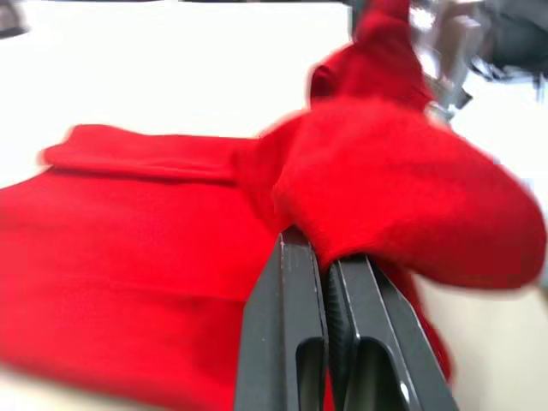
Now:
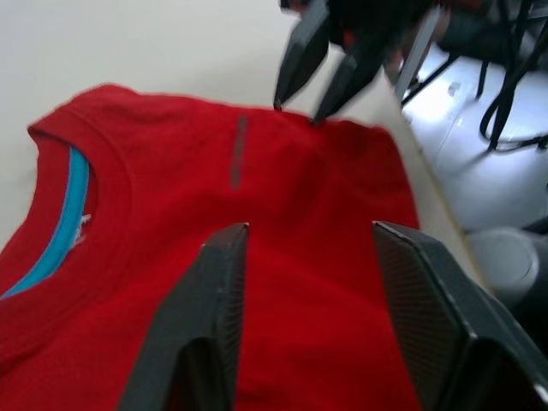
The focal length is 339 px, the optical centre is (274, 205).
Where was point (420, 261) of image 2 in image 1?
on the gripper
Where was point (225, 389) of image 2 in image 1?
on the gripper
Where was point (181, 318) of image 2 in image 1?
on the gripper
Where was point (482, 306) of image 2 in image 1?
on the gripper
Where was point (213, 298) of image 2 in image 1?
on the gripper
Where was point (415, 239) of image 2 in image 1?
on the gripper
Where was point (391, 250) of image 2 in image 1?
on the gripper
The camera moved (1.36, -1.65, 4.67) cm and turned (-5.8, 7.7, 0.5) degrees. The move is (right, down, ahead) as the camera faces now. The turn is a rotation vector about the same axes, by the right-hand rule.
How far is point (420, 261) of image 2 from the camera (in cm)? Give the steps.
In image 1: it moves with the camera, so can't triangulate
Depth ≈ 6.7 cm
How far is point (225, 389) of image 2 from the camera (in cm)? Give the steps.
In image 1: it moves with the camera, so can't triangulate
Depth ≈ 6.3 cm
